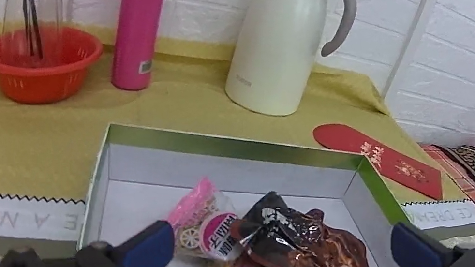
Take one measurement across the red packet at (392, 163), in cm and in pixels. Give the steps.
Actual size ≈ 22.7 cm
Edge pixels: (317, 127), (441, 187)
Apparent size = √((441 − 317)² + (187 − 127)²) = 138 px
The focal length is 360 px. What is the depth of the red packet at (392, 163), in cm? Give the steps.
Depth = focal length × actual size ÷ apparent size = 360 × 22.7 ÷ 138 = 59.2 cm
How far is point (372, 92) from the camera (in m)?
0.758
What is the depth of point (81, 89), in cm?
46.0
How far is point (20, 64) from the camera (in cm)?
37.5
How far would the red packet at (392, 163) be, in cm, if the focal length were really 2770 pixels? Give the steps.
Depth = focal length × actual size ÷ apparent size = 2770 × 22.7 ÷ 138 = 455.6 cm
